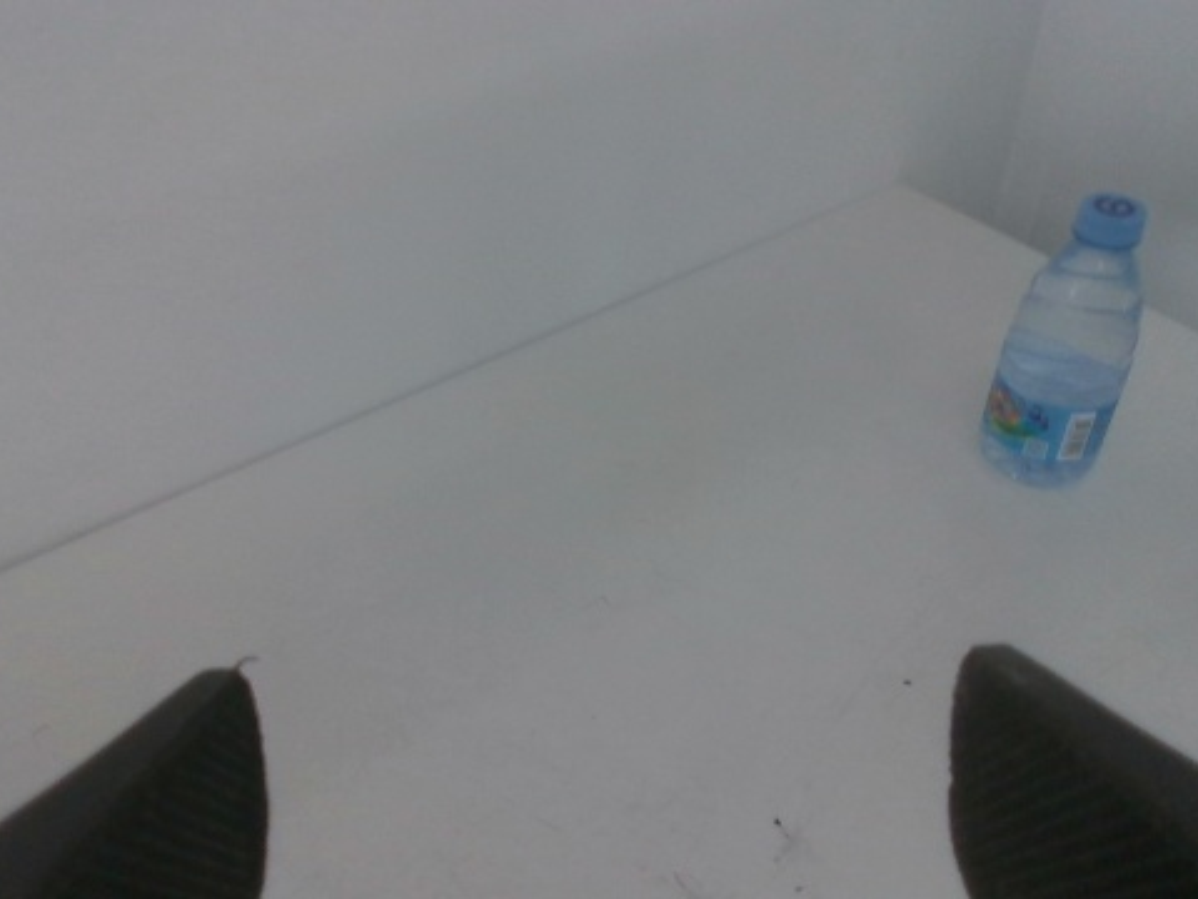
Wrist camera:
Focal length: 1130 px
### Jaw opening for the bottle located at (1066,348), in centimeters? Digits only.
6.3

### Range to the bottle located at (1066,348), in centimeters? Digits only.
57.0

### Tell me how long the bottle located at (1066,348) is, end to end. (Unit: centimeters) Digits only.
15.8

